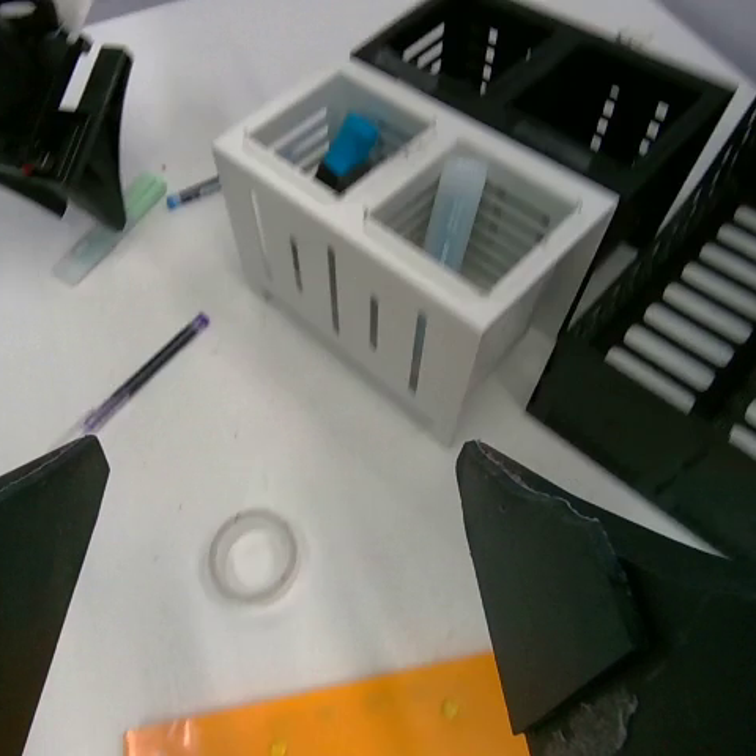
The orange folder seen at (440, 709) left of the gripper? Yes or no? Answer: no
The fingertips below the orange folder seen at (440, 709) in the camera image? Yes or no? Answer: no
